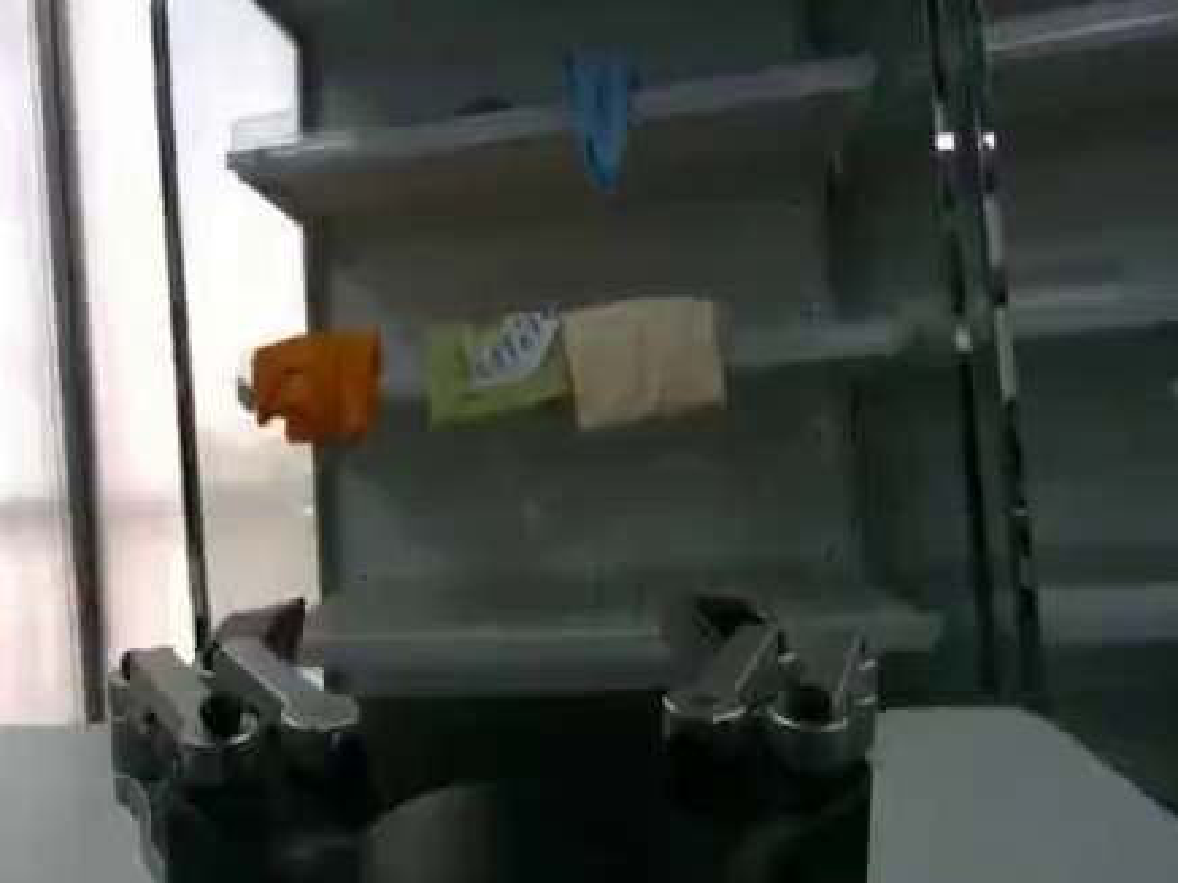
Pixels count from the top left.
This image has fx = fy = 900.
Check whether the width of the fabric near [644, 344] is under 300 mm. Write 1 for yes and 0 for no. 1
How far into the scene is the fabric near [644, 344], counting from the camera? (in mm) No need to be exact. 1151
